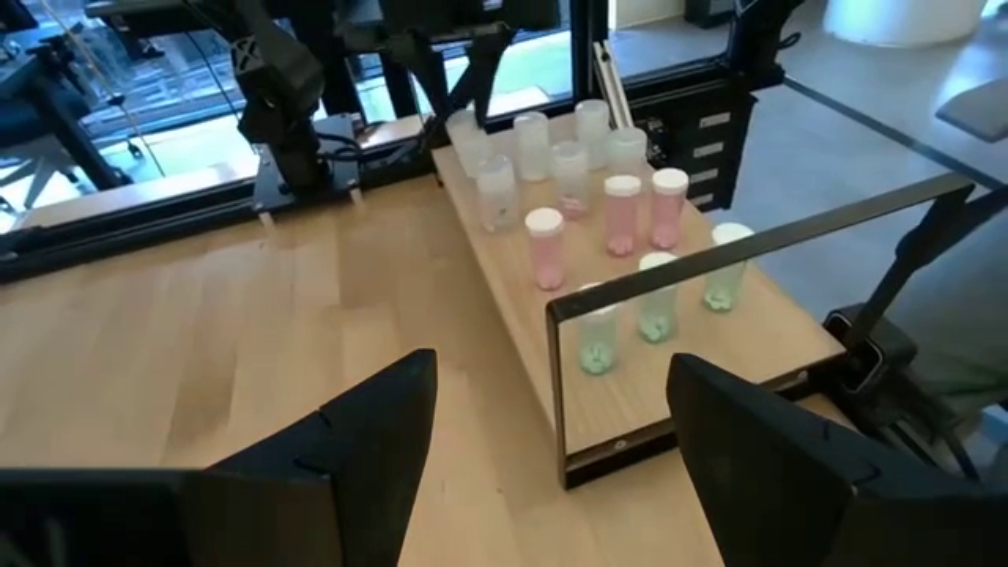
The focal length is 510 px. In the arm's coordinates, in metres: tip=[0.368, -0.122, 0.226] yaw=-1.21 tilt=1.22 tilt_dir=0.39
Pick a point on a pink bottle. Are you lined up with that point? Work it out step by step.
Pink bottle: pixel (621, 183)
Where the gripper would land if lowered vertically: below the picture
Gap right in the picture ≈ 0.063 m
Gap up in the picture ≈ 0.271 m
Picture right, in the arm's axes = (cos(yaw), sin(yaw)) = (cos(-1.21), sin(-1.21)) = (0.353, -0.936)
Picture up, in the arm's axes = (-sin(yaw), cos(yaw)) = (0.936, 0.353)
Move = gap right × picture right + gap up × picture up = 0.063 × (0.353, -0.936) + 0.271 × (0.936, 0.353) = (0.276, 0.037) m
Goal = tip + move = (0.368, -0.122) + (0.276, 0.037) = (0.644, -0.085) m
Distance to move = √(0.276² + 0.037²) = 0.278 m
Lined up (within 0.02 m)? 0.278 ≥ 0.02, so no
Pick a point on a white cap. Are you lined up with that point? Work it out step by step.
White cap: pixel (670, 180)
Where the gripper would land if lowered vertically: below the picture
Gap right in the picture ≈ 0.100 m
Gap up in the picture ≈ 0.272 m
Picture right, in the arm's axes = (cos(yaw), sin(yaw)) = (cos(-1.21), sin(-1.21)) = (0.353, -0.936)
Picture up, in the arm's axes = (-sin(yaw), cos(yaw)) = (0.936, 0.353)
Move = gap right × picture right + gap up × picture up = 0.100 × (0.353, -0.936) + 0.272 × (0.936, 0.353) = (0.290, 0.002) m
Goal = tip + move = (0.368, -0.122) + (0.290, 0.002) = (0.658, -0.120) m
Distance to move = √(0.290² + 0.002²) = 0.290 m
Lined up (within 0.02 m)? 0.290 ≥ 0.02, so no
